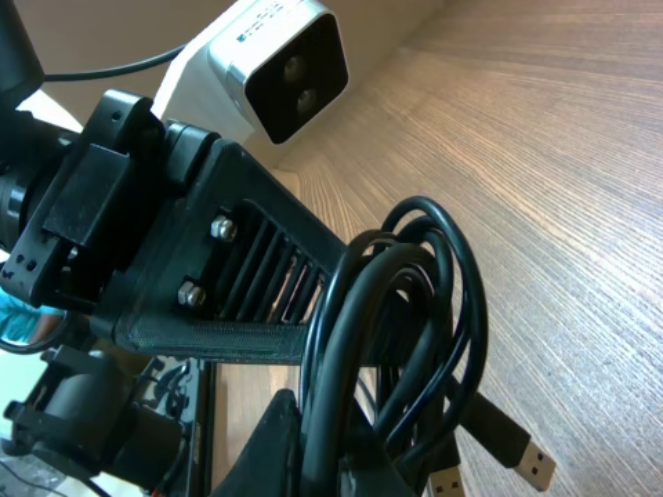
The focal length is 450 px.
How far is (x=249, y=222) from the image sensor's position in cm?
13.2

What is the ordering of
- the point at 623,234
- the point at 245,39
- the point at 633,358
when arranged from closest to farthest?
the point at 245,39 < the point at 633,358 < the point at 623,234

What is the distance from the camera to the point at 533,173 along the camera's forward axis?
36.7 centimetres

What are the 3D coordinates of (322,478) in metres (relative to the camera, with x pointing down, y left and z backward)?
(0.035, 0.001, -0.067)

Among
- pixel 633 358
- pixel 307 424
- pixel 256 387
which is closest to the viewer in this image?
pixel 307 424

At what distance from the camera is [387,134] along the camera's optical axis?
1.975ft

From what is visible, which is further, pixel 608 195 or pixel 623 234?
pixel 608 195

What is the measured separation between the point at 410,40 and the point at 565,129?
47.8 cm

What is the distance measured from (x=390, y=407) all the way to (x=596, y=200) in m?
0.268

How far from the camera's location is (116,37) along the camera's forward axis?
2.314 feet

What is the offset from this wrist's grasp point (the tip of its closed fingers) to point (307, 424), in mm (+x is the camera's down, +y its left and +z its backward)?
(-6, 1, 21)

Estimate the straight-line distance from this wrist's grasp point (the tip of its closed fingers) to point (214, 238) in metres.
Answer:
0.059

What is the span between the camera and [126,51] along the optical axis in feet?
2.352

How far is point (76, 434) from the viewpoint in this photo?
0.327 m

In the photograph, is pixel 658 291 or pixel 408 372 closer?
pixel 408 372

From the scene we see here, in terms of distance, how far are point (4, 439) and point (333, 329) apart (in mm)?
346

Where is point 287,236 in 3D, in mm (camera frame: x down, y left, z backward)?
(-3, 13, -128)

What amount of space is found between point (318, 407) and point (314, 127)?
80.3 cm

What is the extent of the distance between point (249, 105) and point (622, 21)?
0.417m

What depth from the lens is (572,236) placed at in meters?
0.303

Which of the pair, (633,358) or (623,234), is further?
(623,234)

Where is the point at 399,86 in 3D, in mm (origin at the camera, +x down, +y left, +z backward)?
(-245, -103, -679)

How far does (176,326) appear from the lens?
0.121 meters

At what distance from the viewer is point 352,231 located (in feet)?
1.657

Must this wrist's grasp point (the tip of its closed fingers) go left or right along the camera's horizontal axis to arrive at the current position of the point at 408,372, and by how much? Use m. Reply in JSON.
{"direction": "right", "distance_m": 0.022}

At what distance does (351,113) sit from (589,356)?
0.581 m

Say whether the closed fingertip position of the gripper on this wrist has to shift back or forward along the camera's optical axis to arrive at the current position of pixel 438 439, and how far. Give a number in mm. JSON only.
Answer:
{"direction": "forward", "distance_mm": 20}
